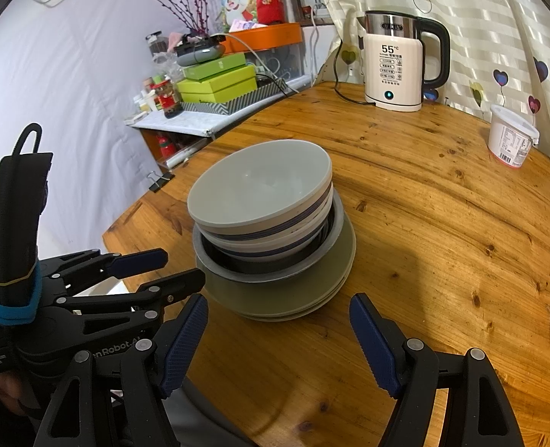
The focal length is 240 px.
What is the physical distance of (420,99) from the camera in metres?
0.42

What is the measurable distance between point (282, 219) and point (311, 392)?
135mm

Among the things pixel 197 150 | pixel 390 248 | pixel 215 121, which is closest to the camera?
pixel 390 248

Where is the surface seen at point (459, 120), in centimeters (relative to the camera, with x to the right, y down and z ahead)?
(43.0, -24.8, 38.7)

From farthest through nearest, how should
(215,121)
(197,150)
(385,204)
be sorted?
1. (197,150)
2. (215,121)
3. (385,204)

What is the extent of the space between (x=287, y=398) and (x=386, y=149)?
360mm

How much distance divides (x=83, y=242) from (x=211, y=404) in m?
1.22

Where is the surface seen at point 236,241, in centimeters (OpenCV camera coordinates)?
(-2.4, 1.1, 14.6)

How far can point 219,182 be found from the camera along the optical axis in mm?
191

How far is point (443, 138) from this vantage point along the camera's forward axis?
1.114 feet

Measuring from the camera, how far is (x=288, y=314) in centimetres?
16.6

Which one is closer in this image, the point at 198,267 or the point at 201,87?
the point at 198,267

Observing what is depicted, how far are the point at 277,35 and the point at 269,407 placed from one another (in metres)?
0.83

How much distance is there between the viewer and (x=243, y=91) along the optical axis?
1.933 ft

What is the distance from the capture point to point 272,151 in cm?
20.1

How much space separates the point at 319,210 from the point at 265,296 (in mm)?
77

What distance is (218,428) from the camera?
136mm

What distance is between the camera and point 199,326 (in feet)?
0.32

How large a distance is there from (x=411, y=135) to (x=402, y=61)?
177 mm

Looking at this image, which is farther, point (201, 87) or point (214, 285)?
point (201, 87)

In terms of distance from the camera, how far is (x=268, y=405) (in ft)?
0.47

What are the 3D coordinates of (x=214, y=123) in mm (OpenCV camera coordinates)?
(-152, -252, 541)

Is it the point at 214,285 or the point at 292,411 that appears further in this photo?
the point at 214,285
